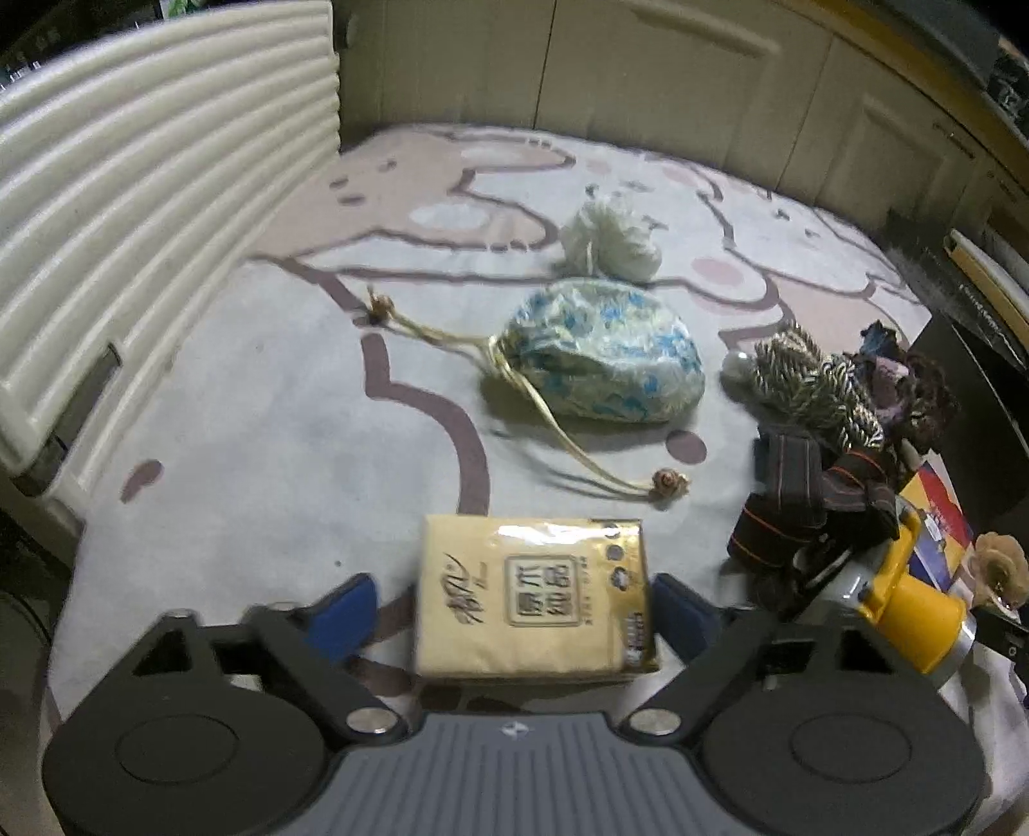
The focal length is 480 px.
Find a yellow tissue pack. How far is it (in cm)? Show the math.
Location: (519, 599)
Endpoints: (417, 597), (647, 599)
Size in pixels = √((647 − 417)² + (599 − 597)²) = 230 px
Physical size ≈ 6.5 cm
Depth = focal length × physical size / size in pixels = 480 × 6.5 / 230 = 13.6 cm
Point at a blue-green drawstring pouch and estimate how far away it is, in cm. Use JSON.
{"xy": [587, 346], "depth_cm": 20.4}
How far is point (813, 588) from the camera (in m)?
0.142
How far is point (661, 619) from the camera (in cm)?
12.8
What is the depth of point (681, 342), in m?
0.224
